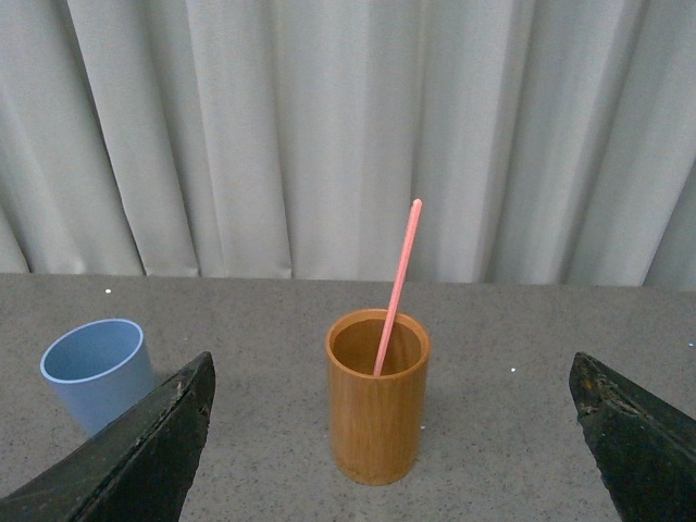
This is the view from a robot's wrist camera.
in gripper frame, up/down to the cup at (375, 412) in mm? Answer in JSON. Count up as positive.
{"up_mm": -186}
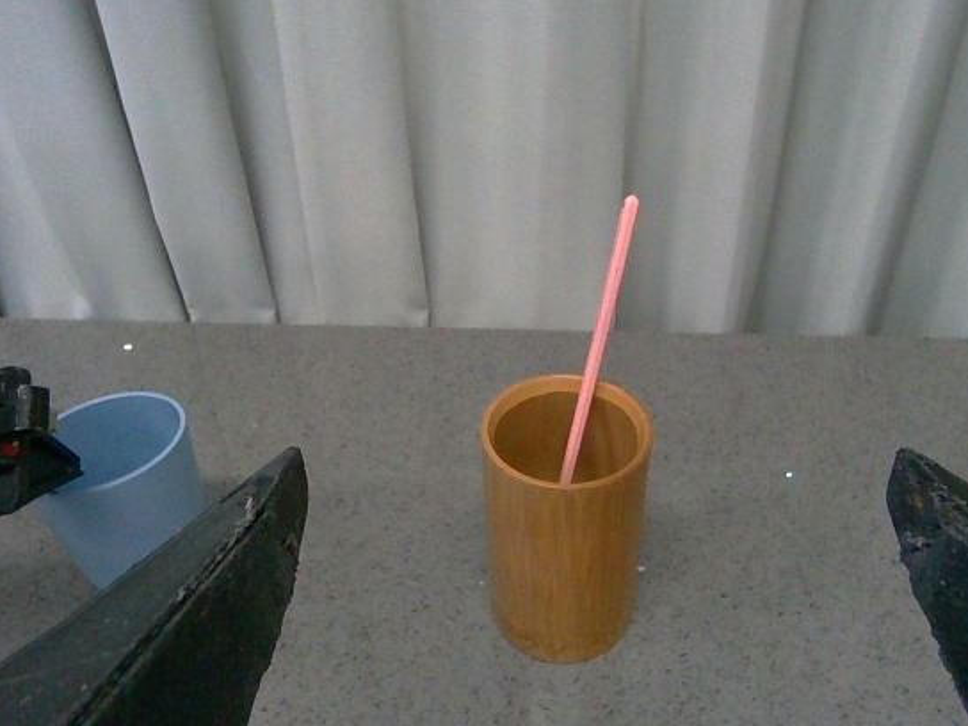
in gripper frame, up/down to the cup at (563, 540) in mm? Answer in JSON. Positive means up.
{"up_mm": -183}
